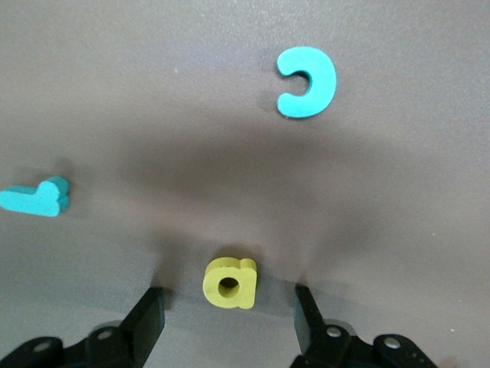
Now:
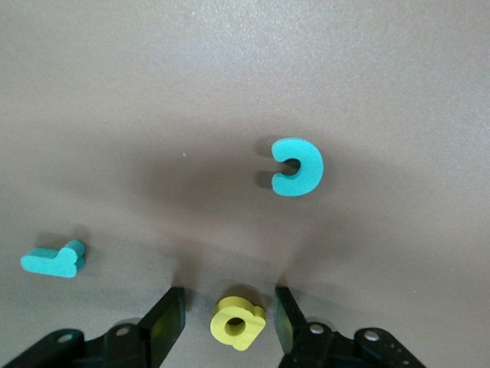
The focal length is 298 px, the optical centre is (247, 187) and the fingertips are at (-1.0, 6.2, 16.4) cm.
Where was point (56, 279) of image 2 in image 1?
[37, 218]
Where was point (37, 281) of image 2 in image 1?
[16, 222]
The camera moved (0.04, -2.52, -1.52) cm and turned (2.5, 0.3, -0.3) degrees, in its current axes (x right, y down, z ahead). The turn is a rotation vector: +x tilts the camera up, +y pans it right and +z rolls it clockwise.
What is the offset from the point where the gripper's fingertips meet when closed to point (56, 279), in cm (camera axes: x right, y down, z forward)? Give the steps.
Match in image 1: (37, 218)
Lens distortion: small
Without the rotation = (37, 218) rotated by (-2.5, -0.3, 0.3) degrees = (33, 230)
Disparity in y = 230 - 279 = -49 px
Pixels from centre = 230 - 187 = 43 px
Depth = (focal length × move down - pixels from centre × move ahead) / disparity = (298 × (-2.52) - 43 × (-1.52)) / (-49) = (-750.96 - (-65.36)) / (-49) = -685.6 / (-49) = 14.0 cm
Right of the camera = (x - centre x) × depth / focal length = (56 - 247) × 14.0 / 298 = -9.0 cm
Down from the camera = (y - centre y) × depth / focal length = (279 - 187) × 14.0 / 298 = 4.3 cm
Offset = (right, down, depth) - fingertips = (-9.0, 4.3, 14.0) - (-1.0, 6.2, 16.4) = (-8.0, -1.9, -2.4) cm
Between the fingers? no
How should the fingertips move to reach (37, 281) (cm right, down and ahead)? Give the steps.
Match in image 1: (16, 222)
Lens distortion: small
Without the rotation = (16, 222) rotated by (-2.5, -0.3, 0.3) degrees = (12, 234)
Disparity in y = 234 - 281 = -47 px
Pixels from centre = 234 - 187 = 47 px
Depth = (focal length × move down - pixels from centre × move ahead) / disparity = (298 × (-2.52) - 47 × (-1.52)) / (-47) = (-750.96 - (-71.44)) / (-47) = -679.52 / (-47) = 14.5 cm
Right of the camera ≈ -10.4 cm
Down from the camera ≈ 4.7 cm
Offset = (right, down, depth) - fingertips = (-10.4, 4.7, 14.5) - (-1.0, 6.2, 16.4) = (-9.4, -1.5, -1.9) cm
Between the fingers? no
